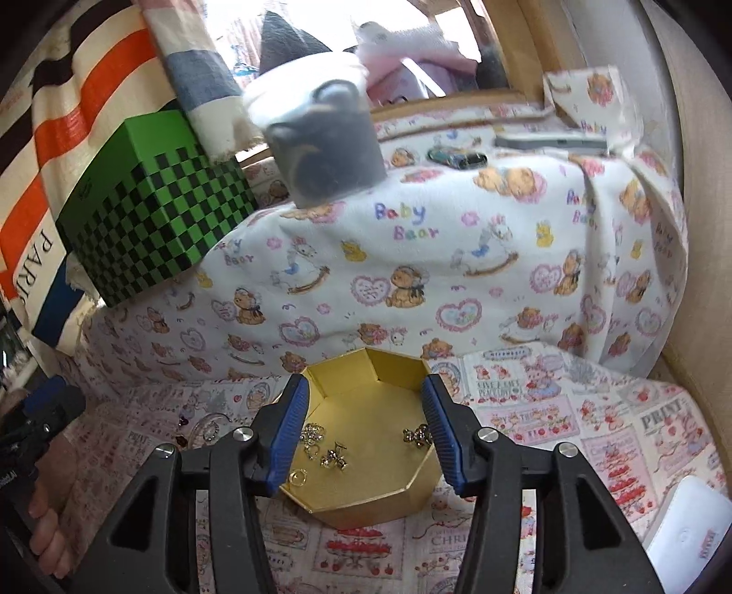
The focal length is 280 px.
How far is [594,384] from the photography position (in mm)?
165

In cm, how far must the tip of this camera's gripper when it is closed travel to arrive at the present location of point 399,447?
7.5

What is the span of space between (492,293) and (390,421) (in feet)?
0.394

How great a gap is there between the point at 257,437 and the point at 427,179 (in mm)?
165

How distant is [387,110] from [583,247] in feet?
0.790

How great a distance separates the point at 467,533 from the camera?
10.9 centimetres

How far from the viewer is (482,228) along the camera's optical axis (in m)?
0.159

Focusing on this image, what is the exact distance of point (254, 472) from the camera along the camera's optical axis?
0.200ft

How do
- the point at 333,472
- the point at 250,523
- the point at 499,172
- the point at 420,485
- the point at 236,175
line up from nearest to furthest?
the point at 250,523 → the point at 420,485 → the point at 499,172 → the point at 333,472 → the point at 236,175

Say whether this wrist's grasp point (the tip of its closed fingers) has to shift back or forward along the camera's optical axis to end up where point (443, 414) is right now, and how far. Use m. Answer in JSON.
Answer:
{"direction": "back", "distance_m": 0.033}

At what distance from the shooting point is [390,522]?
0.426 feet

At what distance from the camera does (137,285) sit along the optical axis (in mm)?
196

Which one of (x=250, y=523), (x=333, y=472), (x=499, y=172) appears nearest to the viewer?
(x=250, y=523)

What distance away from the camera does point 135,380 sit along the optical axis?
13.32 inches

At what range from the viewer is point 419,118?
22.2 cm

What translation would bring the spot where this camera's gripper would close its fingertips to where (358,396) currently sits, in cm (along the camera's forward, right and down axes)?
(9.2, -0.7, 3.6)

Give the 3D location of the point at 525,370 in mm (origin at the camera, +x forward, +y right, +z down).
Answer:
(194, 126, 49)

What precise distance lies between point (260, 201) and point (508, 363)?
11.52 inches

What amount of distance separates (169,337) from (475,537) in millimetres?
330

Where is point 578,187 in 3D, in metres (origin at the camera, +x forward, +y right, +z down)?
(0.136, 0.142, -0.081)

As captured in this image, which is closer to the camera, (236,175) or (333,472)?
(333,472)

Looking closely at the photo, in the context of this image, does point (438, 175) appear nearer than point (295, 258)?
Yes

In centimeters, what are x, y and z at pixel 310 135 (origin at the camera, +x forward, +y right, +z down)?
(15.7, -3.7, -11.3)

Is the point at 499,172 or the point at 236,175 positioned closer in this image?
the point at 499,172

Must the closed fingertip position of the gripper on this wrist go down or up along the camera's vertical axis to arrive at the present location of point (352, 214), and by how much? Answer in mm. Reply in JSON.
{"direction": "up", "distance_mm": 95}

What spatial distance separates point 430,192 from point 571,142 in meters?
0.133

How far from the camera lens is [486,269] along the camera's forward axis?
17.8 centimetres
